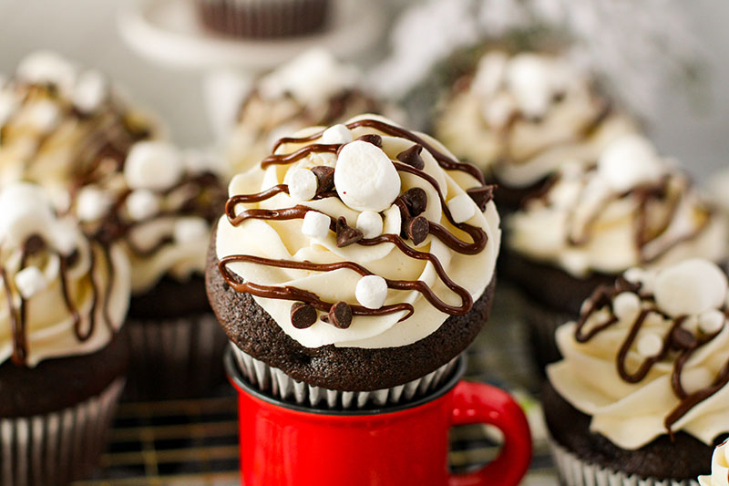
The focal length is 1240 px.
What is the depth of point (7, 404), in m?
0.366
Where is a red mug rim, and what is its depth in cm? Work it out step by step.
Pixel: (338, 413)
Edges: (231, 380), (451, 389)
Size in pixels = √((451 - 231)² + (389 - 380)²) = 220 px
True size ≈ 6.0 cm
Distance from the camera = focal length × true size / size in pixels = 1240 × 6.0 / 220 = 33.8 cm
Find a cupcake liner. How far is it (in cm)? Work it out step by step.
Pixel: (331, 396)
Edges: (249, 381), (447, 377)
Size in pixels = √((447 - 249)² + (381 - 377)²) = 198 px
True size ≈ 5.2 cm
Distance from the camera = focal length × true size / size in pixels = 1240 × 5.2 / 198 = 32.6 cm
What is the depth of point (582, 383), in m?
0.370
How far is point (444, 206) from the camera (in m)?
0.322
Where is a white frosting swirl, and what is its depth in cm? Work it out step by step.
Pixel: (361, 254)
Edges: (219, 235), (495, 263)
Size in pixels = √((495 - 219)² + (263 - 235)²) = 277 px
True size ≈ 7.0 cm
Distance from the camera = focal length × true size / size in pixels = 1240 × 7.0 / 277 = 31.3 cm
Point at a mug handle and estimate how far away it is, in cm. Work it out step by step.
Pixel: (501, 418)
Edges: (478, 383), (509, 485)
Size in pixels = √((509 - 478)² + (485 - 383)²) = 107 px
True size ≈ 3.0 cm
Distance from the camera = focal length × true size / size in pixels = 1240 × 3.0 / 107 = 34.8 cm
